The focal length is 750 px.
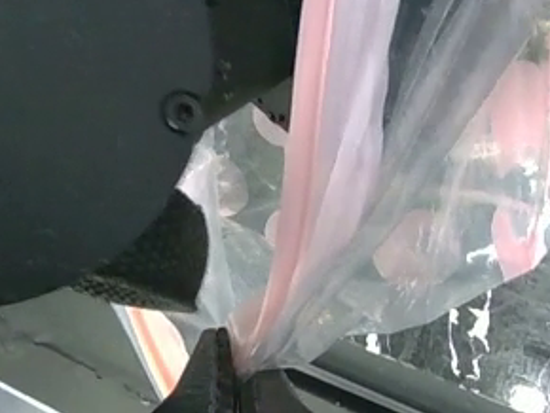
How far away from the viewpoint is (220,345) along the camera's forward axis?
135 millimetres

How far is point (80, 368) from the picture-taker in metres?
0.49

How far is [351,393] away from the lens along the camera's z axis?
395 millimetres

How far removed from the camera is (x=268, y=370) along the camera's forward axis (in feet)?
0.40

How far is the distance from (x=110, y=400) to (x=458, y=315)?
25.7 cm

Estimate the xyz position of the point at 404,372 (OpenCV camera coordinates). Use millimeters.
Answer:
(65, 84, 372)

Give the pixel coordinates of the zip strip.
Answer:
(325, 76)

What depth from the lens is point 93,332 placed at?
0.47m

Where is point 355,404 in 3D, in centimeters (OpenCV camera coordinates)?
(4.3, 10.7, 39.5)

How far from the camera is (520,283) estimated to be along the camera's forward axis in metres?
0.32

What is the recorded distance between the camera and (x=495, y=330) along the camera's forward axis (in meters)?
0.34

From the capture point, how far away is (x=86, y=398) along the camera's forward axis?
0.50 m
